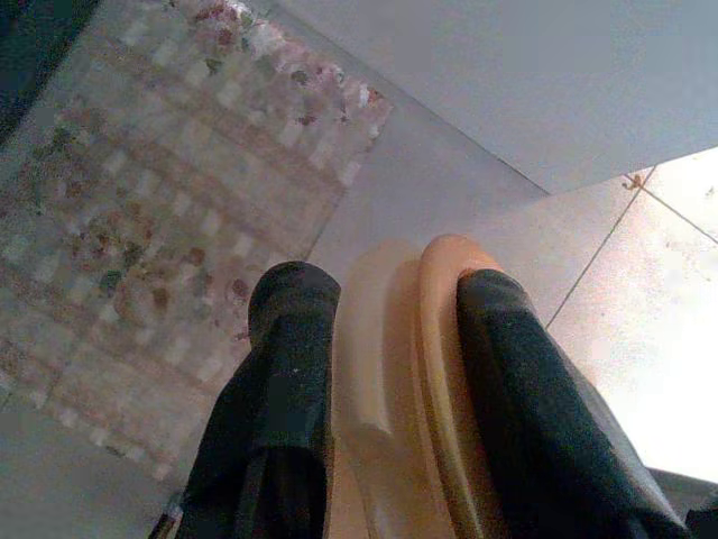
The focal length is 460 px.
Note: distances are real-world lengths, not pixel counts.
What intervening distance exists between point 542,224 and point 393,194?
0.751 feet

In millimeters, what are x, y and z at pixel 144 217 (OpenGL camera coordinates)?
(-317, 74, -653)

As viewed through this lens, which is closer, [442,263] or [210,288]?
[442,263]

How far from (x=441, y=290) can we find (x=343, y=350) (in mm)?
20

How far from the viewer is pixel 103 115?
645 millimetres

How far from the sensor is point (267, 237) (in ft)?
2.174

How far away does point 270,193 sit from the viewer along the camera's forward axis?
660mm

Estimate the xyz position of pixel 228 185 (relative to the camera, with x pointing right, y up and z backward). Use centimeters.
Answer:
(-19.6, 12.0, -65.7)

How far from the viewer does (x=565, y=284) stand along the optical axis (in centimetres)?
68.8

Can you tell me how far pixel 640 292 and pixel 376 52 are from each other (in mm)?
527

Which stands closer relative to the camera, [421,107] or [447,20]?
[447,20]

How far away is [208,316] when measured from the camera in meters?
0.662

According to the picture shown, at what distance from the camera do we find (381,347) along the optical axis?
0.220 feet

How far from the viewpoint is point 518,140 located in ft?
1.913

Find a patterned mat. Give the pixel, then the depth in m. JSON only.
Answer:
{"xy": [145, 202], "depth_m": 0.652}

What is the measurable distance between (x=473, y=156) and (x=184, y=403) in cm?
55.9

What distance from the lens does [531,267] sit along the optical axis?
2.243 ft

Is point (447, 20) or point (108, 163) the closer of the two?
point (447, 20)
